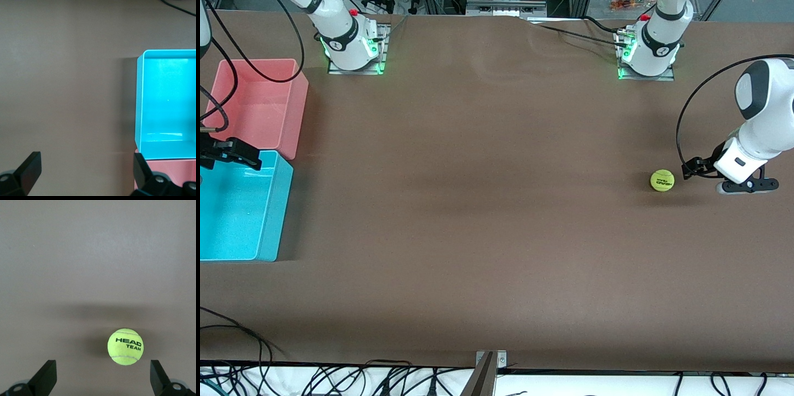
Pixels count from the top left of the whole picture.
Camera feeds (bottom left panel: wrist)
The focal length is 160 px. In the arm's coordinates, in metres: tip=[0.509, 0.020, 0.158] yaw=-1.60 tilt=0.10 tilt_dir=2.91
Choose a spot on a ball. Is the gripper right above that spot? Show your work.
Ball: pixel (125, 346)
Spot straight below the gripper: (110, 318)
Gap right in the picture ≈ 0.027 m
Gap up in the picture ≈ -0.034 m
Picture right, in the arm's axes = (cos(yaw), sin(yaw)) = (cos(-1.60), sin(-1.60)) = (-0.029, -1.000)
Picture up, in the arm's axes = (-sin(yaw), cos(yaw)) = (1.000, -0.029)
Move = gap right × picture right + gap up × picture up = 0.027 × (-0.029, -1.000) + (-0.034) × (1.000, -0.029) = (-0.035, -0.026) m
New position = tip + move = (0.509, 0.020) + (-0.035, -0.026) = (0.474, -0.006) m
Length of the move = √((-0.035)² + (-0.026)²) = 0.044 m
Lined up (within 0.02 m)? 0.044 ≥ 0.02, so no
